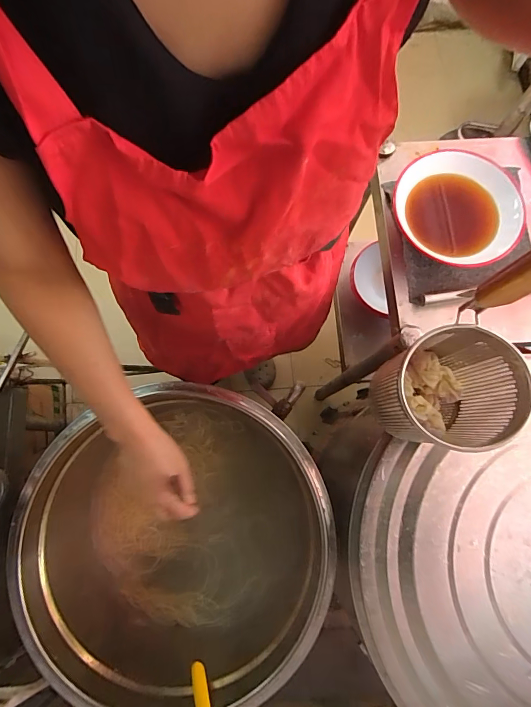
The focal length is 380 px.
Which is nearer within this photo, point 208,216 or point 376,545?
point 208,216

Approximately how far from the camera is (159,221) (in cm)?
26.5

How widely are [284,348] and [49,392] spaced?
0.877 meters

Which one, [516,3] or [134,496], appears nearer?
[516,3]

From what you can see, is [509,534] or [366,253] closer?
[509,534]

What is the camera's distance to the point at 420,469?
0.484m

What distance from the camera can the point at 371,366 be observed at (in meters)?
0.766

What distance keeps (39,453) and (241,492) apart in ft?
2.338

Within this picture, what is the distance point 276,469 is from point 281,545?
0.440 feet

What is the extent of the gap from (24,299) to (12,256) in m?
0.049

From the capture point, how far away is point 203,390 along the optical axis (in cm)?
56.1

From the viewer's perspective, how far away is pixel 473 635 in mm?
436

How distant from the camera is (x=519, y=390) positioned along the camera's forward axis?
36.1 centimetres

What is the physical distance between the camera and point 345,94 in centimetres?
23.2

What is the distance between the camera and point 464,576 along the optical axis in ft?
1.478

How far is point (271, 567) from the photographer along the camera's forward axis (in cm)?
65.8

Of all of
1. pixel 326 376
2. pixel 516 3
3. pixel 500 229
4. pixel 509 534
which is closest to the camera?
pixel 516 3

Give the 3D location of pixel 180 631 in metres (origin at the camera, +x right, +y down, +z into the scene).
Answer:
(-0.153, 0.495, 0.654)

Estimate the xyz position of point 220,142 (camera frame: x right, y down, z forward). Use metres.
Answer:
(-0.028, -0.125, 0.224)

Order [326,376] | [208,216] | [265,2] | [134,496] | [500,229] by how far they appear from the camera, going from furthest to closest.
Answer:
[326,376] → [134,496] → [500,229] → [208,216] → [265,2]

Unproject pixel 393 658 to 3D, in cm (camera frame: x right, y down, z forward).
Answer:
(14.8, 35.8, 44.3)

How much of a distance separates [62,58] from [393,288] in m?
0.551

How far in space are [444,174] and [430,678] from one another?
2.220 ft
